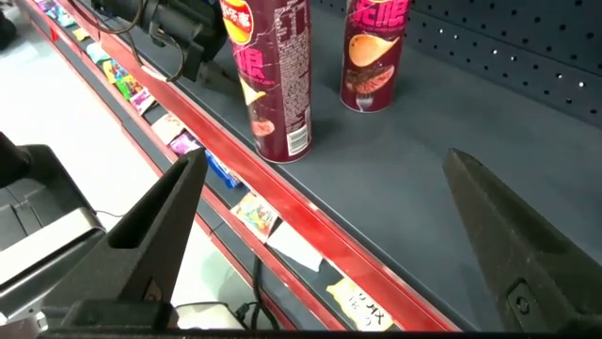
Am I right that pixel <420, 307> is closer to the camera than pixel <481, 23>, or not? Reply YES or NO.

YES

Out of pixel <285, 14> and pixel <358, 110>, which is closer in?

pixel <285, 14>

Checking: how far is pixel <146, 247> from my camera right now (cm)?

around 7.8cm

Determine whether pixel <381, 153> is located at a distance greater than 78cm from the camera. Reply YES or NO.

NO

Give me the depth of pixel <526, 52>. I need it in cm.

around 35.7cm

